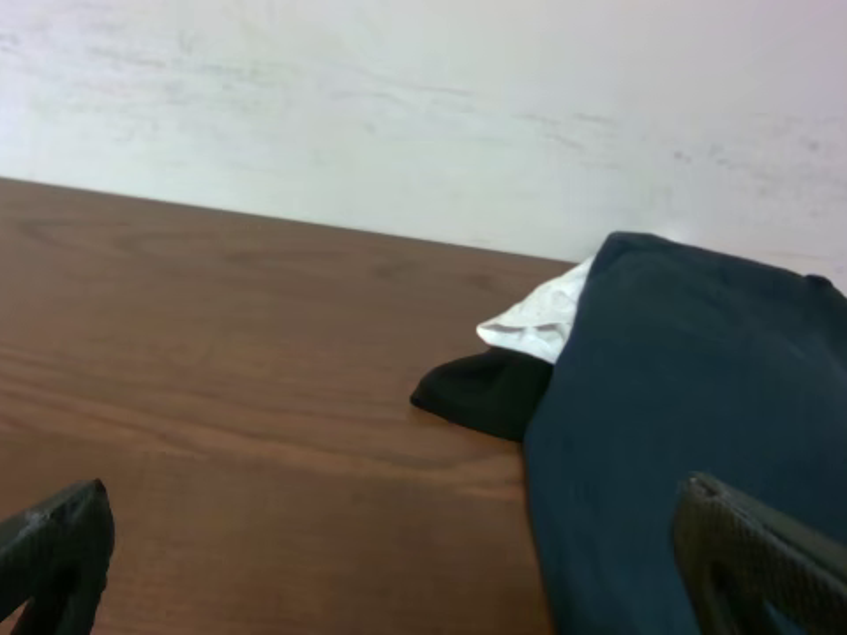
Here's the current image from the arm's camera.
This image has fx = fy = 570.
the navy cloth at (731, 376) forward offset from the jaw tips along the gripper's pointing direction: 26.5 centimeters.
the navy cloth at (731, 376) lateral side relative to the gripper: Right.
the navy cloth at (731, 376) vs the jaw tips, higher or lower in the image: Higher.
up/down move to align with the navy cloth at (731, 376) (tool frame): Down by 12.8 centimeters.
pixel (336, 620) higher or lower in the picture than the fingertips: Lower.
